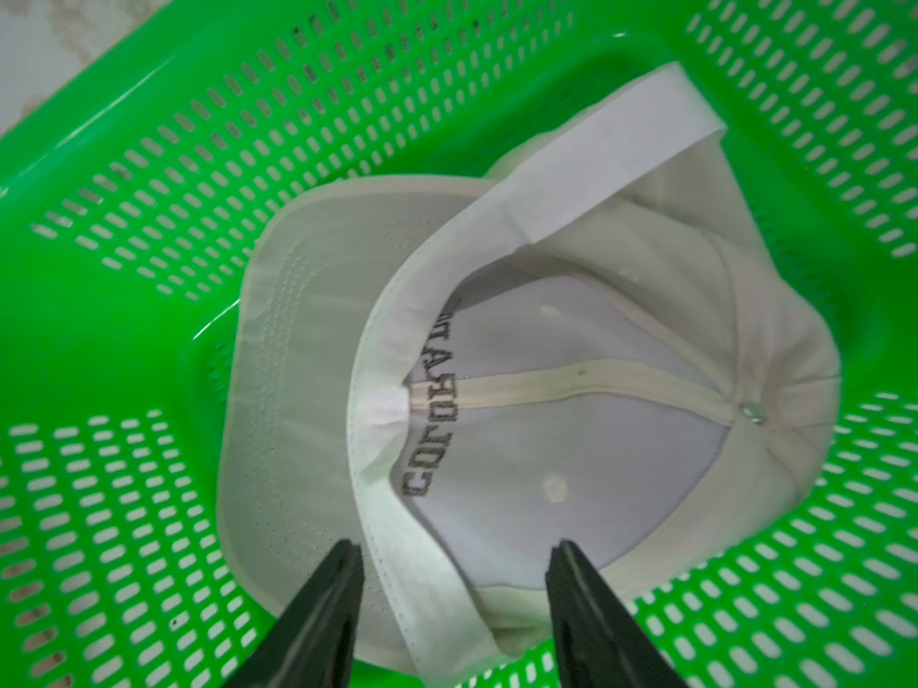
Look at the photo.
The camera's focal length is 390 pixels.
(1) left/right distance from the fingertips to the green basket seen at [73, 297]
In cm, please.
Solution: Approximately 15.5 cm to the left.
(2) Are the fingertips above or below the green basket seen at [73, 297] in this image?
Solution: The fingertips appear below the green basket seen at [73, 297] in the image.
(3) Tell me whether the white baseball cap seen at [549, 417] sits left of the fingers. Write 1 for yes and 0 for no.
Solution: 0
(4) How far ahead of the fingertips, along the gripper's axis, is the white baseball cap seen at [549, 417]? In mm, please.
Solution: 50 mm from the fingertips.
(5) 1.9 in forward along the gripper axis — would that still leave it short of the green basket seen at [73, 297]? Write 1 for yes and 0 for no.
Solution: 1
